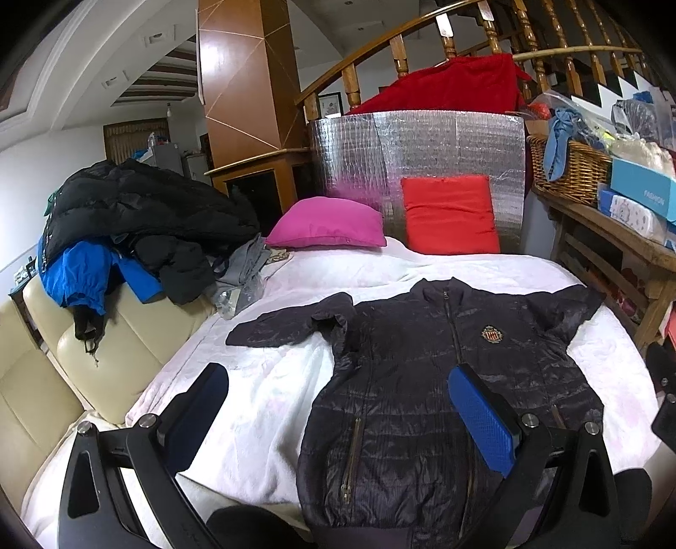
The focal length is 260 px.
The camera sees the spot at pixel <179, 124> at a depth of 3514 mm.
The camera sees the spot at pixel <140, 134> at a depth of 2846 mm.
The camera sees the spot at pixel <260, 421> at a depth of 398 mm.
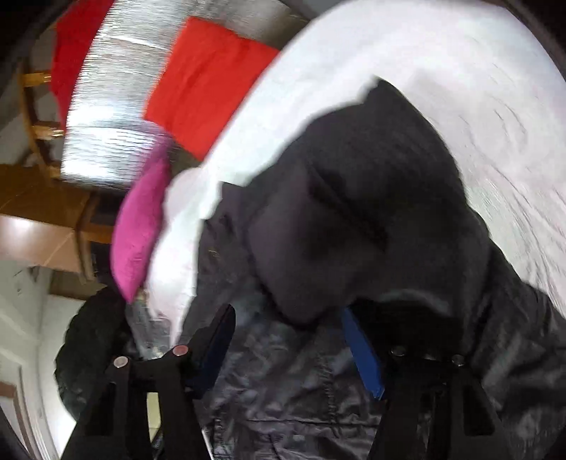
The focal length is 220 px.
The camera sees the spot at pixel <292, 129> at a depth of 232 mm.
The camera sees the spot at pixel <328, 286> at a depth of 135 mm.
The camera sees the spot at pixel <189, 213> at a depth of 443 mm.
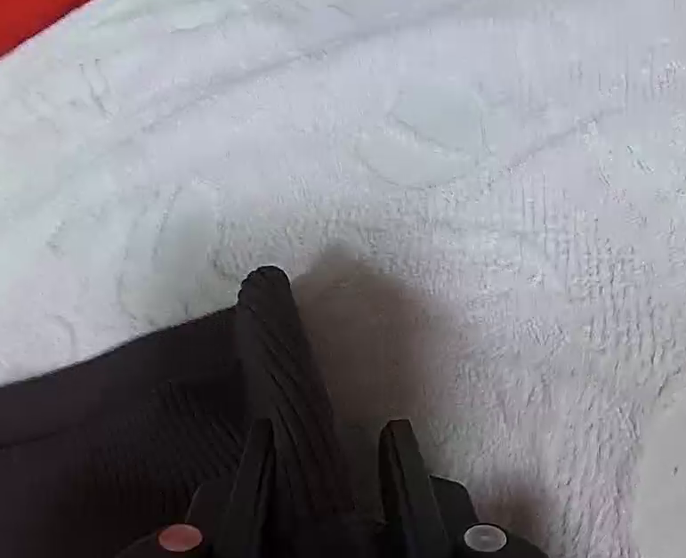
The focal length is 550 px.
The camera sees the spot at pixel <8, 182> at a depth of 244 mm.
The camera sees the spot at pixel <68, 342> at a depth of 173 mm.
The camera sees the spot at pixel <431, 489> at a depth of 89 mm.
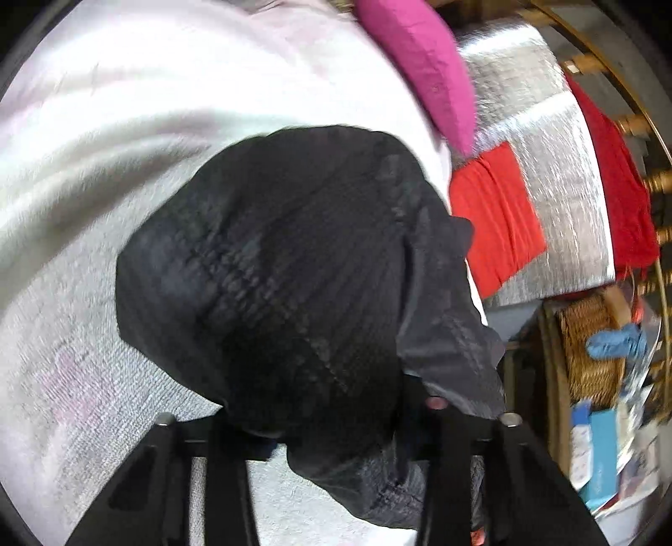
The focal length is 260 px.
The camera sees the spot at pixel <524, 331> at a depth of 911 mm.
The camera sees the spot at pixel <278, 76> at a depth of 169 mm.
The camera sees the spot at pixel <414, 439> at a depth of 72 mm.
